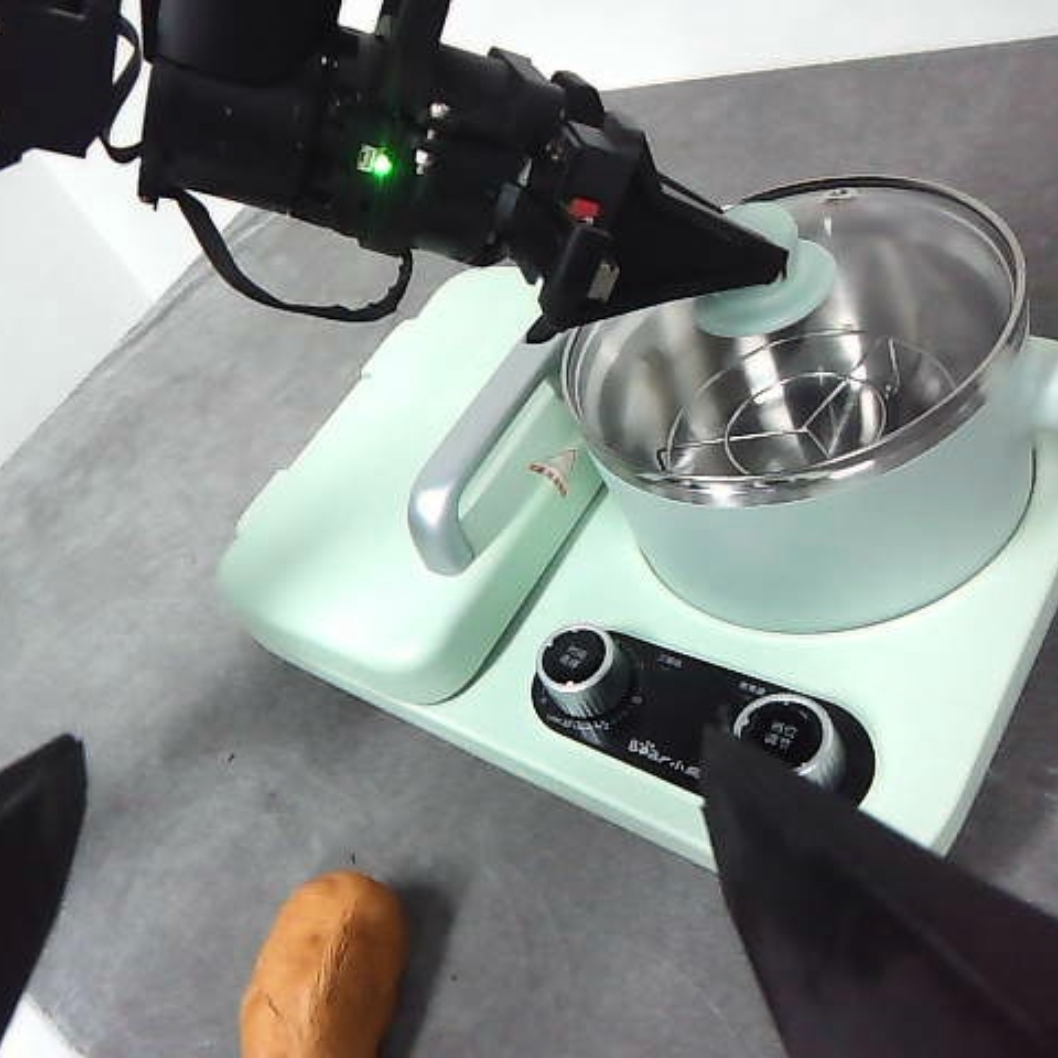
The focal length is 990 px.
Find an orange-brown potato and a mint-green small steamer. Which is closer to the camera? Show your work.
Orange-brown potato: pixel (325, 962), depth ≈ 39.5 cm
Mint-green small steamer: pixel (838, 519), depth ≈ 32.5 cm
Comparison: 32.5 < 39.5
Closer: mint-green small steamer
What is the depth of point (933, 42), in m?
0.667
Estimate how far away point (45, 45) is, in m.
0.275
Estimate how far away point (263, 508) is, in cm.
53.7
